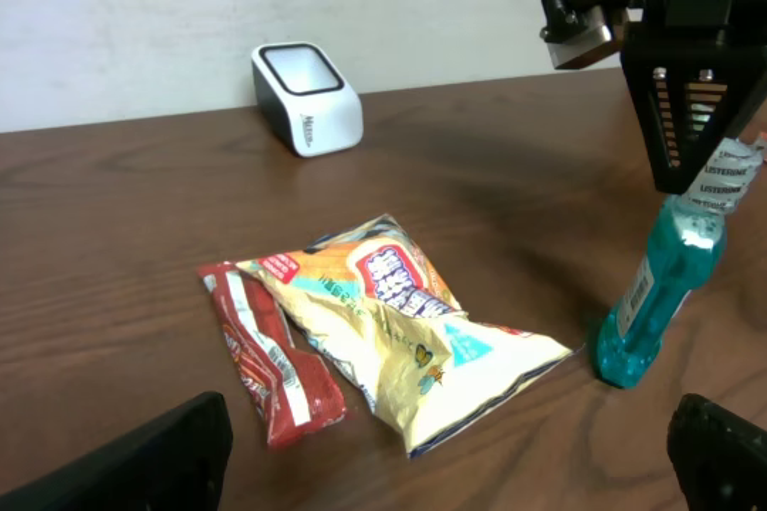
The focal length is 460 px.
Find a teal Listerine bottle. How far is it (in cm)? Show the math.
Location: (688, 239)
Opposite edges: (648, 245), (708, 277)
Size in the image = sqrt((708 - 648)^2 + (277 - 245)^2) = 68 px
Actual size: about 3.7 cm
Distance = focal length * actual size / size in the image = 460 * 3.7 / 68 = 25.0 cm
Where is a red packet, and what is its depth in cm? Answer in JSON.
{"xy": [296, 395], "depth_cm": 25.5}
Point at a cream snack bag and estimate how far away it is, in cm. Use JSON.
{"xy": [438, 366], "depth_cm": 24.4}
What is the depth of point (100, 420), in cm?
26.0
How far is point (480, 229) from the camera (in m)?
0.460
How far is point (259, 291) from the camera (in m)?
0.316
